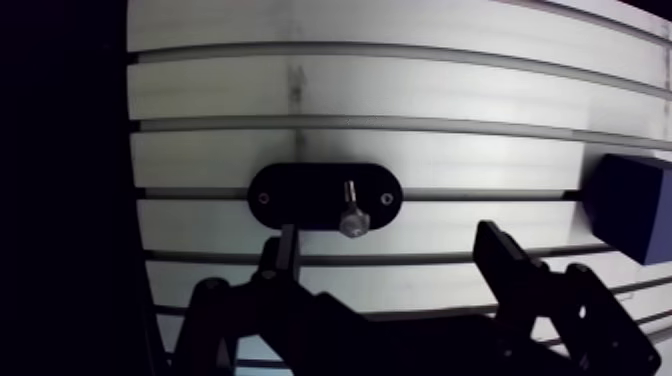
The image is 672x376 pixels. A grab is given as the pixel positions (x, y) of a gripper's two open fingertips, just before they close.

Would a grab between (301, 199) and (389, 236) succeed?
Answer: Yes

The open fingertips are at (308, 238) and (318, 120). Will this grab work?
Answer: No

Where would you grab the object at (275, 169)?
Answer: [[362, 157], [370, 250]]

